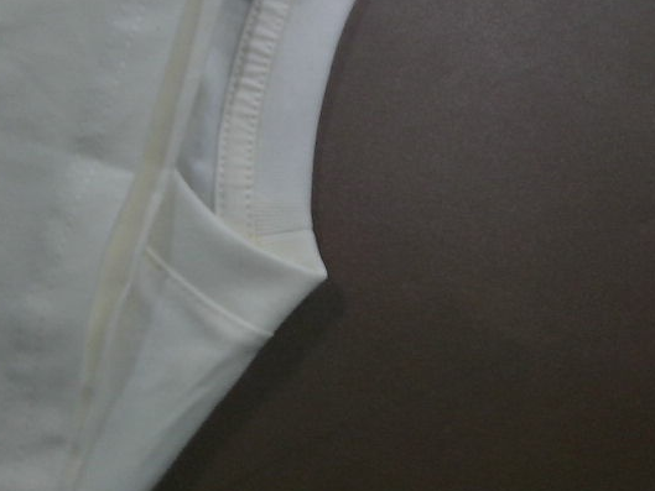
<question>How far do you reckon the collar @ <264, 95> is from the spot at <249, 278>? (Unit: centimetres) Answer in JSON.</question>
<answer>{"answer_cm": 5.4}</answer>
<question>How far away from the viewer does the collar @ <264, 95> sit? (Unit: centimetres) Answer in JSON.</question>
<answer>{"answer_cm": 16.8}</answer>
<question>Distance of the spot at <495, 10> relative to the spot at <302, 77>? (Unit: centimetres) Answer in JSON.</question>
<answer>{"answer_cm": 6.8}</answer>
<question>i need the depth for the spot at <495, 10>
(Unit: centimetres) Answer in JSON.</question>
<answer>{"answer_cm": 18.2}</answer>
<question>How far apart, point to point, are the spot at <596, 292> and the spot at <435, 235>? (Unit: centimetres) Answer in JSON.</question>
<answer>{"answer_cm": 5.7}</answer>
